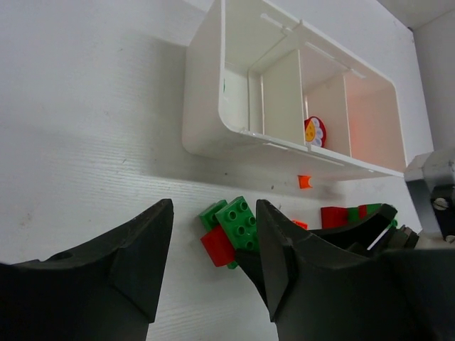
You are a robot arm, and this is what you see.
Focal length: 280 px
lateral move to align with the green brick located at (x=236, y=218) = Right by 0.013 metres
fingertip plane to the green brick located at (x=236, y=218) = 0.045 metres
